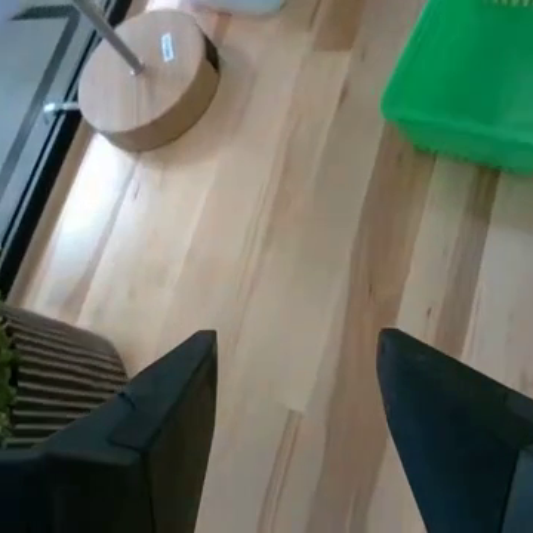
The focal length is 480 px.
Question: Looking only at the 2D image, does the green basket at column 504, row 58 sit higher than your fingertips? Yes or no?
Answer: Yes

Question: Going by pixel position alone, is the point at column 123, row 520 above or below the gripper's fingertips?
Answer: Below

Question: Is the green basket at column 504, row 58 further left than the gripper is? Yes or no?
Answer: No

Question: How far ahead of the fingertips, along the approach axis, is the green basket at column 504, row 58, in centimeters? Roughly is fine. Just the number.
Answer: 29

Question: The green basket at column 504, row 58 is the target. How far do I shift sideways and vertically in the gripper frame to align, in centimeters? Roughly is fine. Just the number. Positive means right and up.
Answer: [17, 8]

